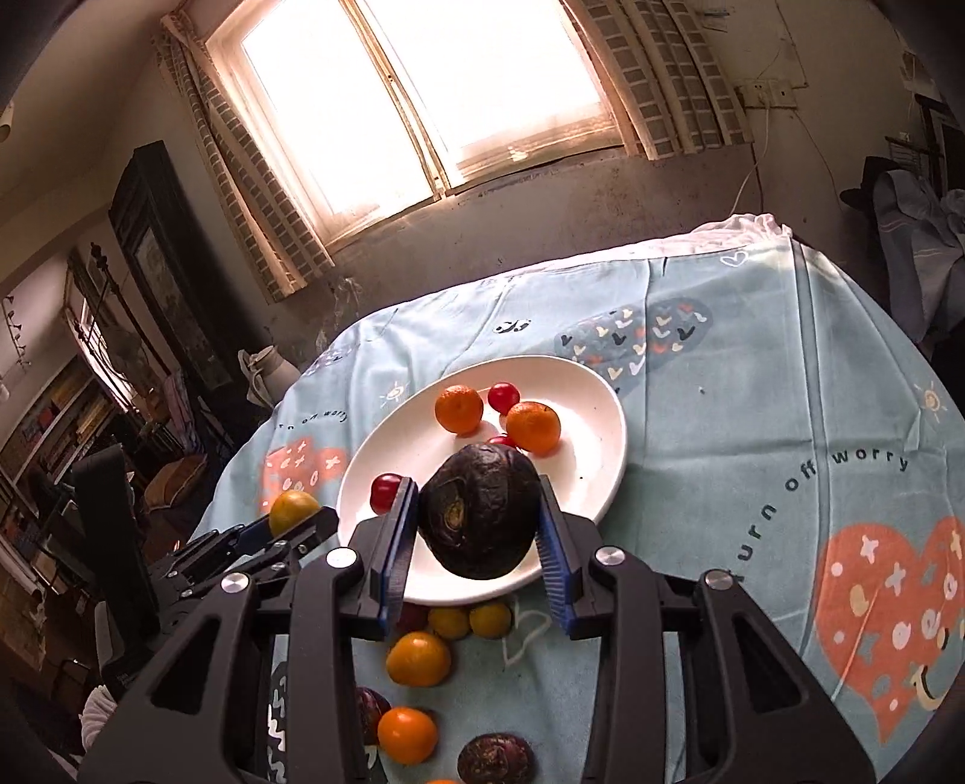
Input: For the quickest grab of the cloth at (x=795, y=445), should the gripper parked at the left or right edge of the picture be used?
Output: Right
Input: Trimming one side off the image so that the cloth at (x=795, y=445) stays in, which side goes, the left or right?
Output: Left
